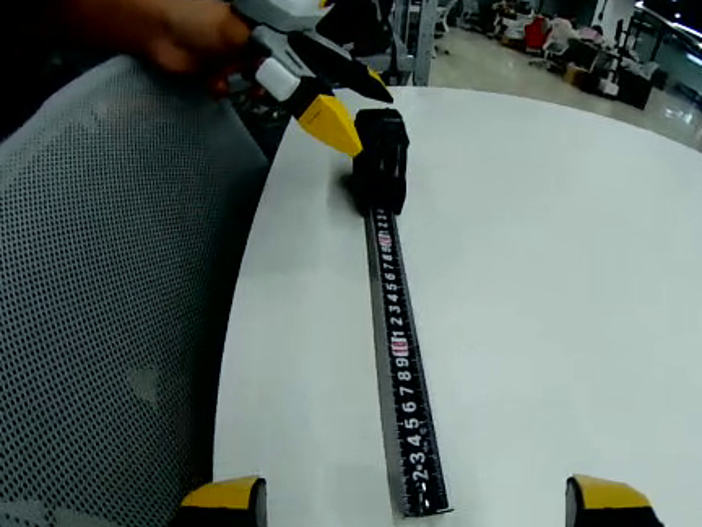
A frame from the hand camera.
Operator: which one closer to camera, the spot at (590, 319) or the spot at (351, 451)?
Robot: the spot at (351, 451)
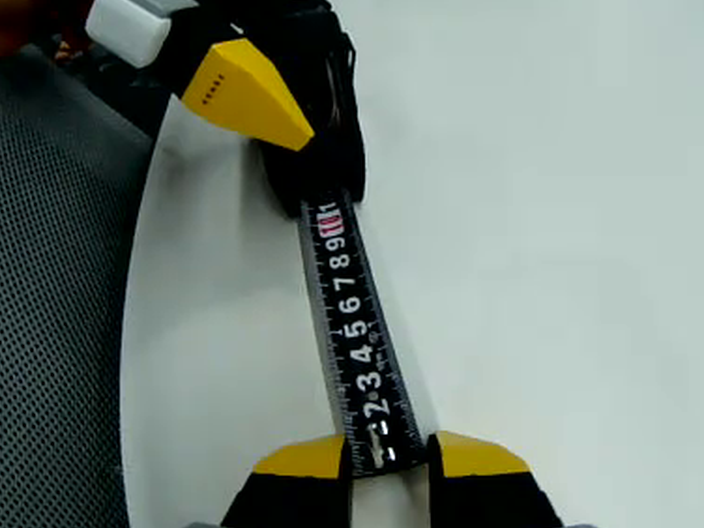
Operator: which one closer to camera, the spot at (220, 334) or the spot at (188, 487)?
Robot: the spot at (188, 487)
